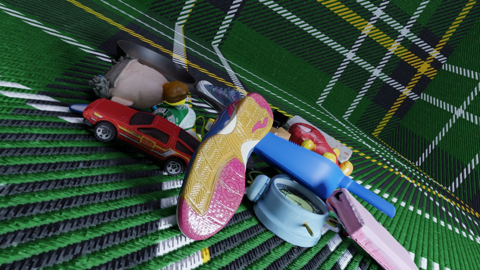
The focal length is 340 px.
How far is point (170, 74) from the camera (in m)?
0.890
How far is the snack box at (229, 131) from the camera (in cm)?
76.0
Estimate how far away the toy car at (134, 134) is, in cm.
52.2
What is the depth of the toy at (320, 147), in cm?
94.9
